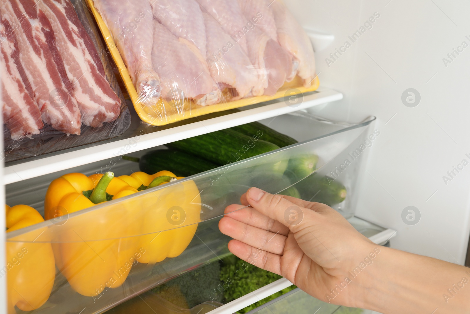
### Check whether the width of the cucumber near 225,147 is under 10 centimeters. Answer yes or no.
Yes.

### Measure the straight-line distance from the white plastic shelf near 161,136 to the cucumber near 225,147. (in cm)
12.5

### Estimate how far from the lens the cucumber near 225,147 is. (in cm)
57.6

